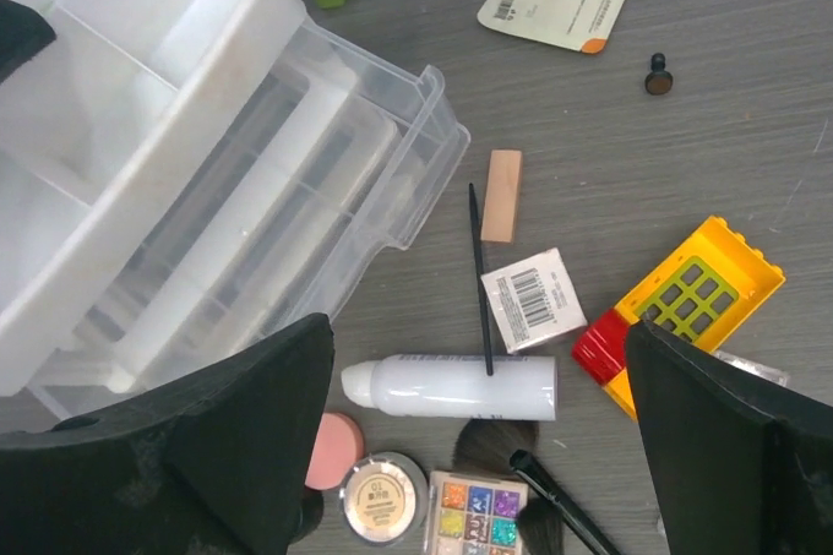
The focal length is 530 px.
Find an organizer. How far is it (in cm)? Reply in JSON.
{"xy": [145, 150], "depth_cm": 23.4}
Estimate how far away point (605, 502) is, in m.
0.37
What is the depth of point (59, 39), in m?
0.23
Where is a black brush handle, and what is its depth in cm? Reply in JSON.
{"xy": [524, 463], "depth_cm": 37.4}
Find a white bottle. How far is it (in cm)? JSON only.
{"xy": [404, 384], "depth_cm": 36.8}
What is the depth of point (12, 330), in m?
0.23
